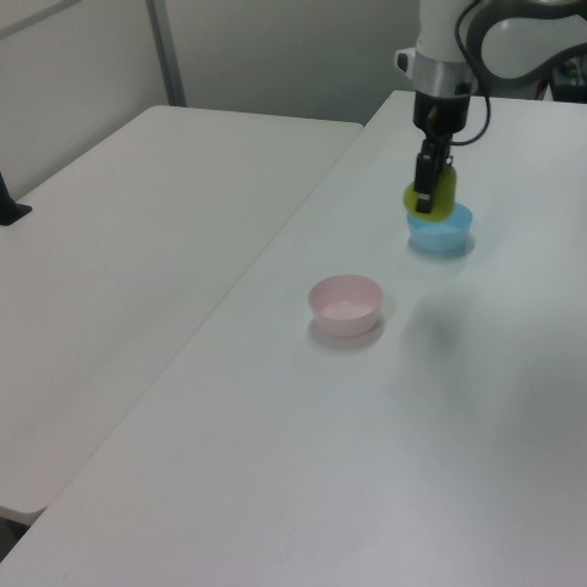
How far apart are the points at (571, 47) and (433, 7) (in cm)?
18.6
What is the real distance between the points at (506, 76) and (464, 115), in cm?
16.2
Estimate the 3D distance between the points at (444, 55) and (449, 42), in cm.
1.7
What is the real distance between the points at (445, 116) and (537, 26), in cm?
20.4
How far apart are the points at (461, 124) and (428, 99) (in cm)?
5.7
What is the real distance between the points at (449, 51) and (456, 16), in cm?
4.5
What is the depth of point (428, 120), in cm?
99.6
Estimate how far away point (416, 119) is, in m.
1.013
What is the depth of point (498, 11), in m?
0.817
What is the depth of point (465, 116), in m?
1.003
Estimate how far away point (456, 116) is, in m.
0.991
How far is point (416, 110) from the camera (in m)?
1.007
